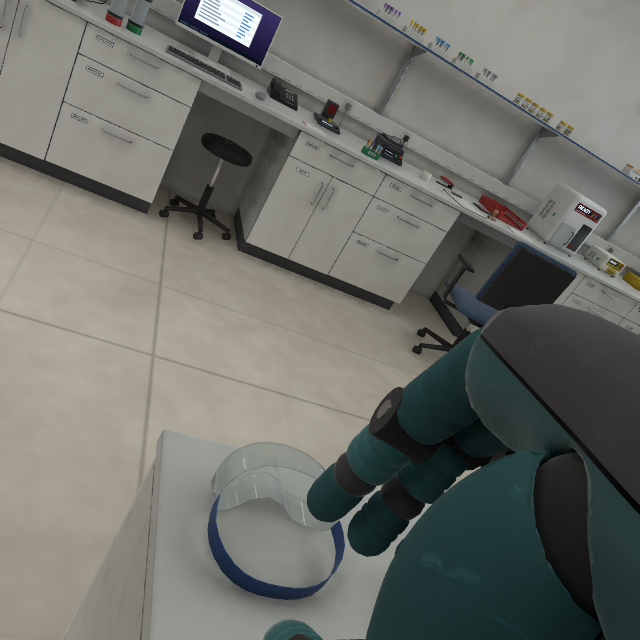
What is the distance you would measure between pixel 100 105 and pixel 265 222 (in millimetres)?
1109

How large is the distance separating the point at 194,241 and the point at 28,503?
7.089ft

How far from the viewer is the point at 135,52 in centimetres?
292.7

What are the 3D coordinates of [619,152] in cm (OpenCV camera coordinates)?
(235.6, -131.8, 451.0)

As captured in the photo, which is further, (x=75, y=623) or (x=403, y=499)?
(x=75, y=623)

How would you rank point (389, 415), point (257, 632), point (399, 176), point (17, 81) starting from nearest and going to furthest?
point (389, 415) < point (257, 632) < point (17, 81) < point (399, 176)

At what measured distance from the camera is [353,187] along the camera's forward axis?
3535mm

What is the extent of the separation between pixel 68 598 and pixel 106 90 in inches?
98.90

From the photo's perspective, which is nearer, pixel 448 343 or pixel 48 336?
pixel 48 336

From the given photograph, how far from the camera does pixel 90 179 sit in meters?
3.303

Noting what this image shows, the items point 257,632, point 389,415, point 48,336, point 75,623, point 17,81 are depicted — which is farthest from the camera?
point 17,81

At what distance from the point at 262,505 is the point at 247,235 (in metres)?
3.021

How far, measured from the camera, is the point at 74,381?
202.7 cm

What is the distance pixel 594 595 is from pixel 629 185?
5.375 m

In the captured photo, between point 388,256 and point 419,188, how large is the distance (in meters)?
0.484

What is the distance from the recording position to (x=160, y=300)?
2.748m

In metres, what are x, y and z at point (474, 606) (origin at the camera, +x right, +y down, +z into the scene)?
(0.021, 0.038, 0.076)

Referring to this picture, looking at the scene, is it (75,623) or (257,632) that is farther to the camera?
(75,623)

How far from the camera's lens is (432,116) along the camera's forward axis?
408.5 centimetres

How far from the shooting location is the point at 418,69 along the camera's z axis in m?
3.893

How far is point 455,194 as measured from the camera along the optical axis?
4.002 metres

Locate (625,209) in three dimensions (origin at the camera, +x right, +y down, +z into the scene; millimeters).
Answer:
(2562, -927, 4809)

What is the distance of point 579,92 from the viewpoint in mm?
4186
